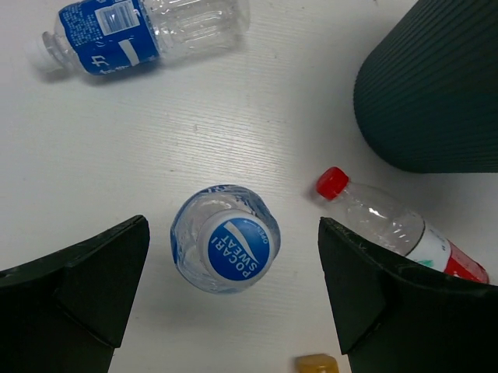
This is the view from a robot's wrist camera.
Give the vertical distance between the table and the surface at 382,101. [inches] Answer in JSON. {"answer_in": 2.3}
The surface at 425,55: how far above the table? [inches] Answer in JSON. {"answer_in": 5.0}
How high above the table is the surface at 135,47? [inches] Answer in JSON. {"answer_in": 1.8}
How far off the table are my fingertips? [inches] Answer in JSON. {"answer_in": 6.9}
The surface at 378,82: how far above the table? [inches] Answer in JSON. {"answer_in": 2.1}
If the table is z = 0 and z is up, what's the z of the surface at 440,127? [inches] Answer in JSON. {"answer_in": 4.6}
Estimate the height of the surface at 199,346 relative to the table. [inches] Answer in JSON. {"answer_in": 0.0}
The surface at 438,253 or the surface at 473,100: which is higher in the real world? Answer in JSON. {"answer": "surface at 473,100"}
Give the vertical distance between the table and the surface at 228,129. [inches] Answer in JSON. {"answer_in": 0.0}
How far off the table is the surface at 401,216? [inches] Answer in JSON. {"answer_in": 1.9}
